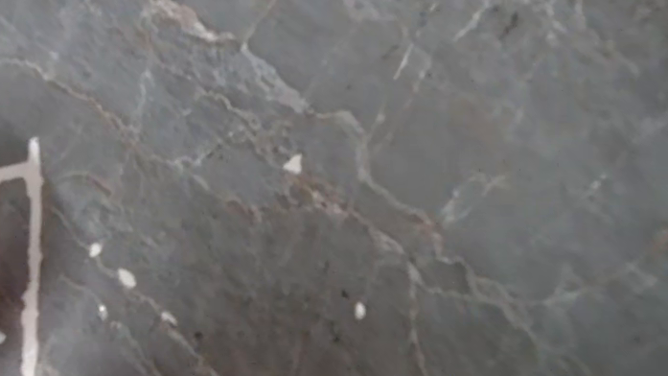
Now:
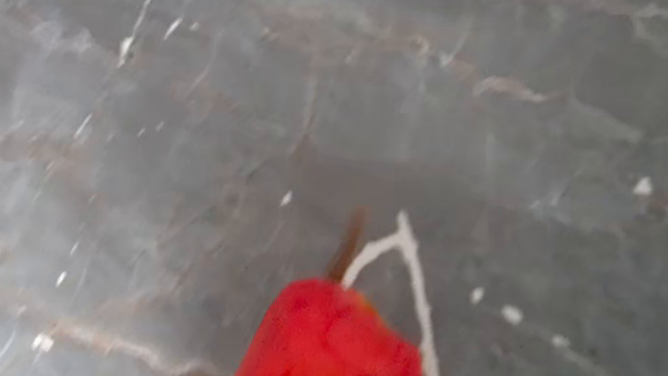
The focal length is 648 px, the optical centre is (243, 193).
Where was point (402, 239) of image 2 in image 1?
[29, 170]
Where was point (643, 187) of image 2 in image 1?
[293, 165]
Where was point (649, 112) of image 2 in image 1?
[321, 80]
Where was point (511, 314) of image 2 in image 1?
[125, 278]
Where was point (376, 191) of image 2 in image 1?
[12, 108]
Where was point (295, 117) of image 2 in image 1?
out of view
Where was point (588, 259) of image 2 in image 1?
[219, 233]
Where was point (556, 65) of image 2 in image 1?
[237, 2]
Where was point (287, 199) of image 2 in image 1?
out of view
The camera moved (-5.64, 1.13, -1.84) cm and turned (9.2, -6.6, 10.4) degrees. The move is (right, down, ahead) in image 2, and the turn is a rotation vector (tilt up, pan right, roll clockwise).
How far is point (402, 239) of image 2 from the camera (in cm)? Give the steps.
In image 1: (29, 170)
Lens distortion: small
Without the rotation = (29, 170) rotated by (-9.2, 6.6, -10.4) degrees = (116, 305)
Parallax in x = 116 − 402 = -286 px
Pixels from centre = 116 − 243 = -127 px
Depth = (focal length × move right − pixels from centre × move ahead) / parallax = (648 × (-5.64) − (-127) × (-1.84)) / (-286) = (-3654.72 − 233.68) / (-286) = -3888.4 / (-286) = 13.6 cm
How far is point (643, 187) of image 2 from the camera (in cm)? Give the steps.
In image 1: (293, 165)
Lens distortion: small
Without the rotation = (293, 165) rotated by (-9.2, 6.6, -10.4) degrees = (373, 254)
Parallax in x = 373 − 643 = -270 px
Pixels from centre = 373 − 243 = 130 px
Depth = (focal length × move right − pixels from centre × move ahead) / parallax = (648 × (-5.64) − 130 × (-1.84)) / (-270) = (-3654.72 − (-239.2)) / (-270) = -3415.52 / (-270) = 12.7 cm
